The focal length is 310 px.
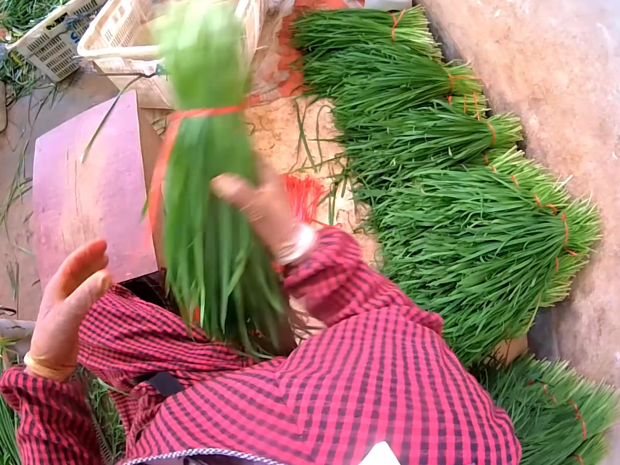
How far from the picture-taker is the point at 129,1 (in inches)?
26.95

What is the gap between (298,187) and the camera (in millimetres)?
882

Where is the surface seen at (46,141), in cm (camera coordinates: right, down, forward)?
(-66.7, -24.0, 56.1)

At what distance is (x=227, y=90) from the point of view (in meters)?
0.30

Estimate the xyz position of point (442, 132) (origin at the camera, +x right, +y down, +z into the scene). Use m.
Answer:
(0.358, -0.259, 0.742)

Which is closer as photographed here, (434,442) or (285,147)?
(434,442)

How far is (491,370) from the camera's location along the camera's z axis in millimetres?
812

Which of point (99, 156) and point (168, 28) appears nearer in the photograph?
point (168, 28)

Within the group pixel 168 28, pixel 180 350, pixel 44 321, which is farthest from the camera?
pixel 180 350

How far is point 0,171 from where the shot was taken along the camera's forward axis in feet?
2.60

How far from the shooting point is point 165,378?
36.7 centimetres

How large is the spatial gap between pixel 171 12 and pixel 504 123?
88.8 centimetres

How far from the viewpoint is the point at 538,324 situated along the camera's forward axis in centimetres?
81.7

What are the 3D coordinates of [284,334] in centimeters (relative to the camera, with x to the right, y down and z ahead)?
(-3.1, 13.2, 38.7)

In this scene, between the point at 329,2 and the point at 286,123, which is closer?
the point at 286,123

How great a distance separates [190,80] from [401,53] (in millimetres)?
777

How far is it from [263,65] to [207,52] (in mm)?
769

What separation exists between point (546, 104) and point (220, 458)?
1.03 metres

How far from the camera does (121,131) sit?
0.58 m

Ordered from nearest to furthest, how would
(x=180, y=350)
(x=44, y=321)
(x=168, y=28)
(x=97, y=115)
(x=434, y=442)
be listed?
(x=434, y=442), (x=44, y=321), (x=168, y=28), (x=180, y=350), (x=97, y=115)

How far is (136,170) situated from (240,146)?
0.37m

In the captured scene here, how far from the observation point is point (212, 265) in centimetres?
34.3

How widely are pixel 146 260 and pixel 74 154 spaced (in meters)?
0.33
